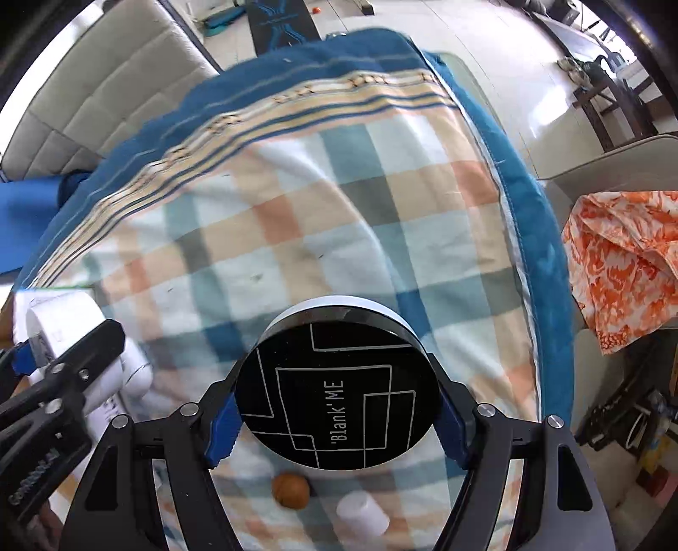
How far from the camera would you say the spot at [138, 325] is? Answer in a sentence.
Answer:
The spot at [138, 325] has a depth from the camera of 178mm.
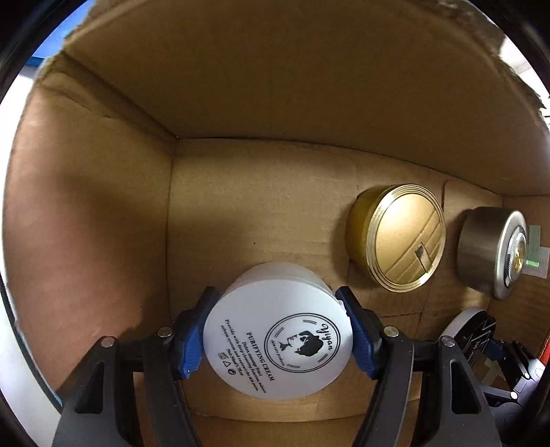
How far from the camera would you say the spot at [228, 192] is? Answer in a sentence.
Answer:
The spot at [228, 192] has a depth from the camera of 122mm.
